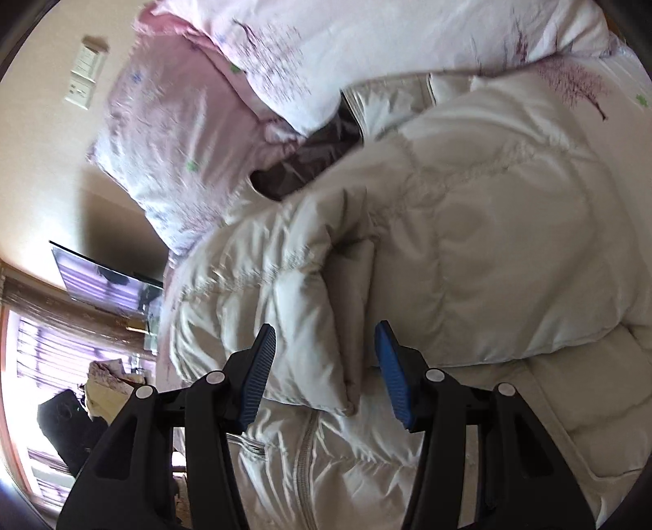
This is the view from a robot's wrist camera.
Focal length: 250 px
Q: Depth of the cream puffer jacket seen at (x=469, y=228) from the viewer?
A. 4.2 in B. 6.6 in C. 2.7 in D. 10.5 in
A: A
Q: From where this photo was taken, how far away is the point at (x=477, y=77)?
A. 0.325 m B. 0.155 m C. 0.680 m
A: B
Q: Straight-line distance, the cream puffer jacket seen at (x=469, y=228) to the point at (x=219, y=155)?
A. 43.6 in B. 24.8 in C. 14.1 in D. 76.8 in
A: C
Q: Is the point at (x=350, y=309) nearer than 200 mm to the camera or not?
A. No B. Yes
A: B
